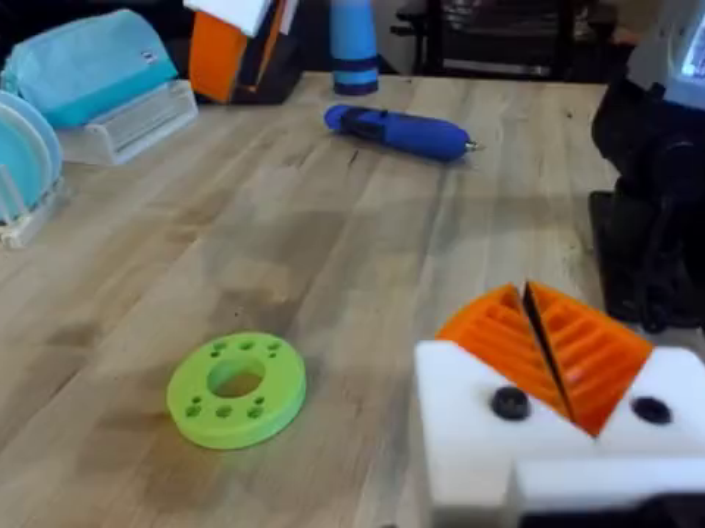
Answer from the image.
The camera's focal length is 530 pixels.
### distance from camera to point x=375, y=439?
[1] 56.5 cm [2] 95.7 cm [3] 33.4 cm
3

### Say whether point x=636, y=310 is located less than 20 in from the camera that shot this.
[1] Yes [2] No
1

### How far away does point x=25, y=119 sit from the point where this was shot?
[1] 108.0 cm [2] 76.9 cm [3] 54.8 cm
3

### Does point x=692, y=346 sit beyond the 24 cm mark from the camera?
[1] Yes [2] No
1

